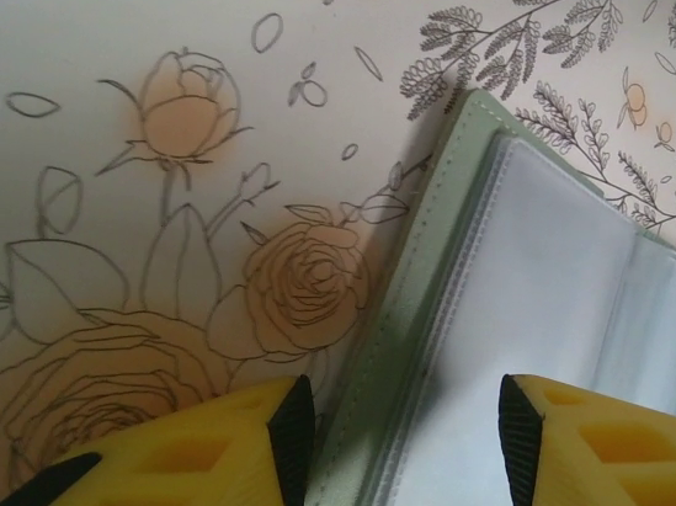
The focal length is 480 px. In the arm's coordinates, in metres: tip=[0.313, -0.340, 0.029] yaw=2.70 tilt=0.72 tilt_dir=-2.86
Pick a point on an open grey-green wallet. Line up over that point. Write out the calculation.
Open grey-green wallet: at (555, 331)
Going straight down, the gripper lands at: (378, 380)
Error right in the image: about 0.053 m
Error up in the image: about 0.004 m
Image right, in the arm's axes = (cos(yaw), sin(yaw)) = (cos(2.70), sin(2.70)) = (-0.904, 0.427)
Image up, in the arm's axes = (-sin(yaw), cos(yaw)) = (-0.427, -0.904)
Move = error right * image right + error up * image up = 0.053 * (-0.904, 0.427) + 0.004 * (-0.427, -0.904) = (-0.050, 0.019) m
New position = tip + move = (0.313, -0.340) + (-0.050, 0.019) = (0.263, -0.321) m
Length of the move = sqrt((-0.050)^2 + 0.019^2) = 0.053 m
Lined up to begin with (within 0.02 m)? 0.053 >= 0.02, so no
